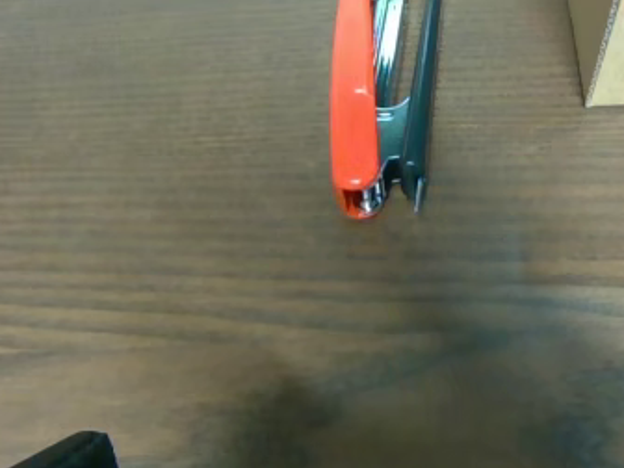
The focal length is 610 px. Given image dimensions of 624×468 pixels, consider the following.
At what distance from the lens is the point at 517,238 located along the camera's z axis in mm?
189

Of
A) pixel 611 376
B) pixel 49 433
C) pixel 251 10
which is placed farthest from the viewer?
pixel 251 10

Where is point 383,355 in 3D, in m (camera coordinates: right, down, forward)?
(0.022, 0.037, 0.180)

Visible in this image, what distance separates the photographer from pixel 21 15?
28.8 cm

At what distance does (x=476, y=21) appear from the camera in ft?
0.779

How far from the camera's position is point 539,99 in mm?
213

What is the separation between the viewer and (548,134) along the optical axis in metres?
0.206

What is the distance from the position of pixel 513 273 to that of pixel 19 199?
0.180m

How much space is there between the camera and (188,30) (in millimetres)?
264

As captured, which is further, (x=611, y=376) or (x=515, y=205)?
(x=515, y=205)

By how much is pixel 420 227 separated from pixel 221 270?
67 millimetres

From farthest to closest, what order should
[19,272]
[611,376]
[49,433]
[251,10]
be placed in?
[251,10] > [19,272] > [49,433] > [611,376]

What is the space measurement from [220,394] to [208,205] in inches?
2.68

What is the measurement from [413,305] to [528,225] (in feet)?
0.153

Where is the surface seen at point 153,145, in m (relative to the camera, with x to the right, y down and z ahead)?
(-0.058, -0.033, 0.237)

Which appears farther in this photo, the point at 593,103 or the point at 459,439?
the point at 593,103

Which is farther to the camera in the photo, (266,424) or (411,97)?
(411,97)

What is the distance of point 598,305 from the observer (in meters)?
0.173

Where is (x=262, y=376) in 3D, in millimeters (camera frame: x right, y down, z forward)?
(-14, 43, 185)

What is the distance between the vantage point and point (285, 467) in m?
0.171

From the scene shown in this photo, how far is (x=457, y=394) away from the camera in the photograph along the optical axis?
0.557 feet

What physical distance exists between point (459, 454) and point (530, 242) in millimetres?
71

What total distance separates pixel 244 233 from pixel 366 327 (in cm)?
5.5
